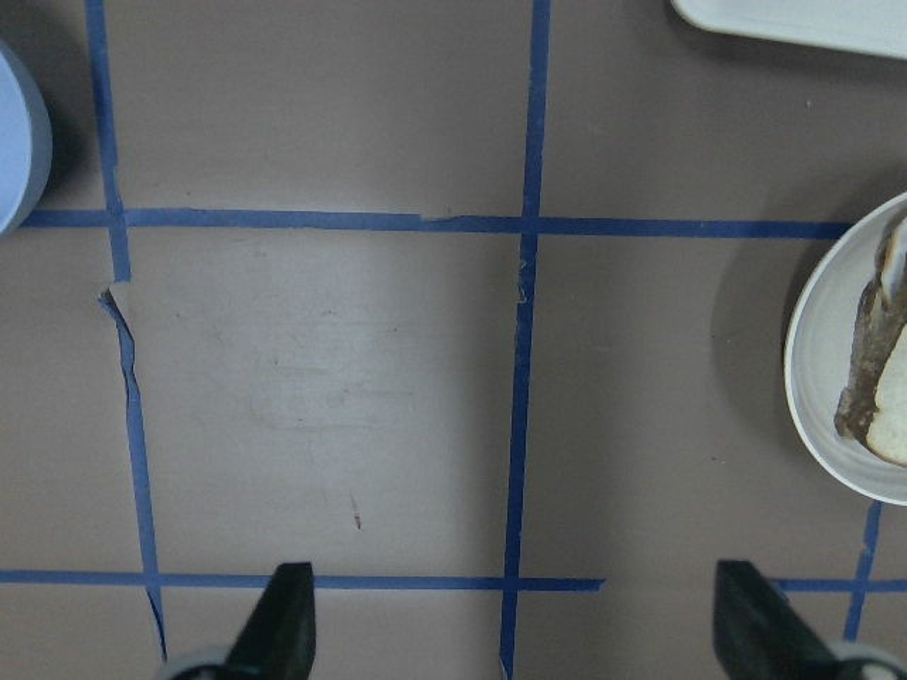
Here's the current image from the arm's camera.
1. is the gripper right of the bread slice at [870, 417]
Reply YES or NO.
NO
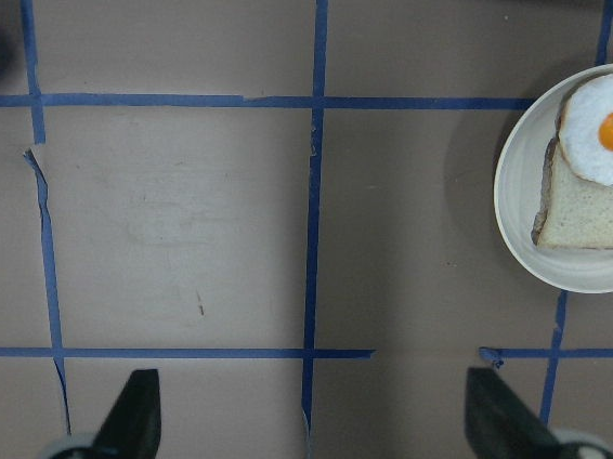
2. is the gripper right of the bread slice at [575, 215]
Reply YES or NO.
NO
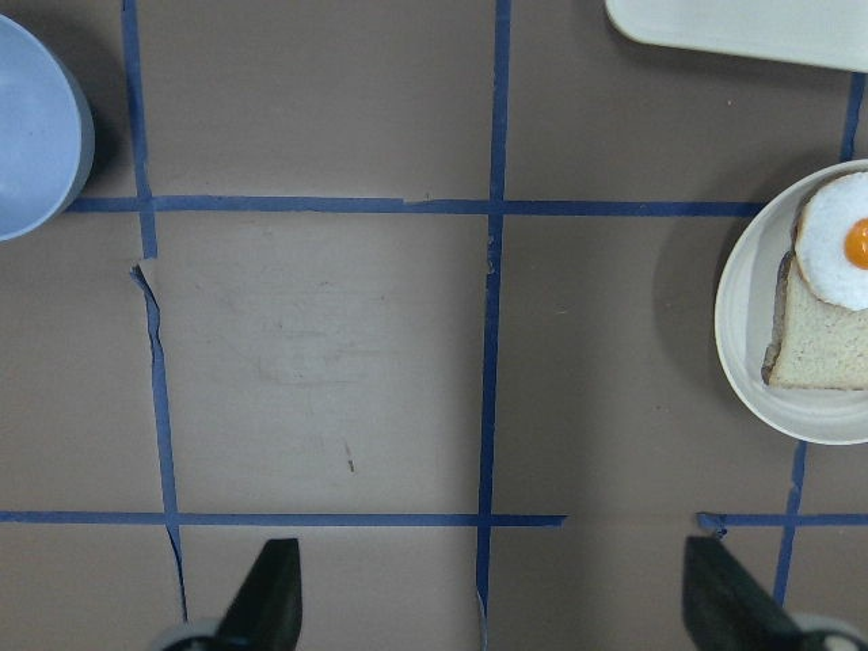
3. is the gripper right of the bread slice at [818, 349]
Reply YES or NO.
NO
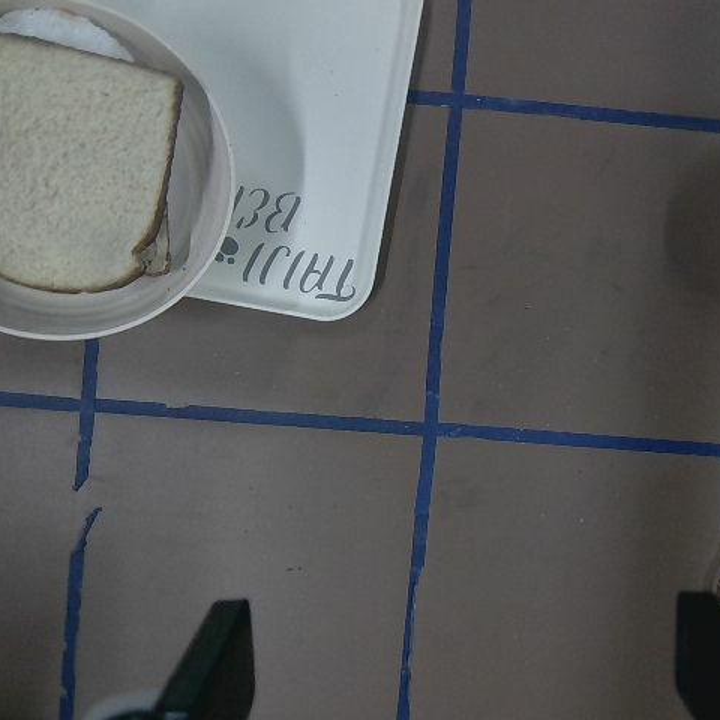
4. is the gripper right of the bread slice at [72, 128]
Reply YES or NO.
YES
